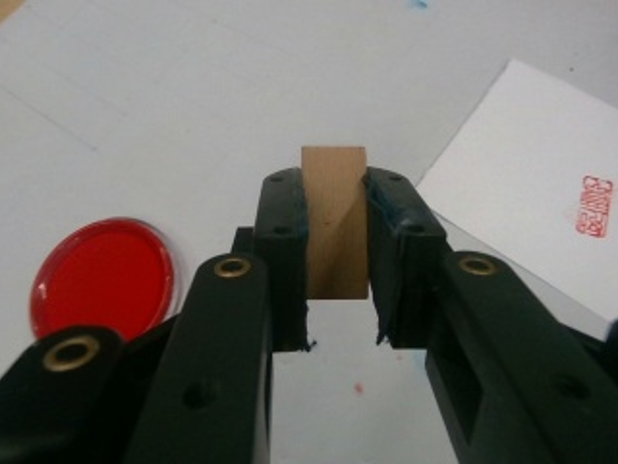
The paper at pixel column 578, row 194 or point column 259, row 132: which one is farther away from the camera?
a: the paper at pixel column 578, row 194 b: point column 259, row 132
b
So how far away from us is point column 219, row 323 in this picture?
a: 63mm b: 34mm
a
What's the depth of point column 8, row 70 in this frame?
a: 162mm b: 553mm c: 300mm
c
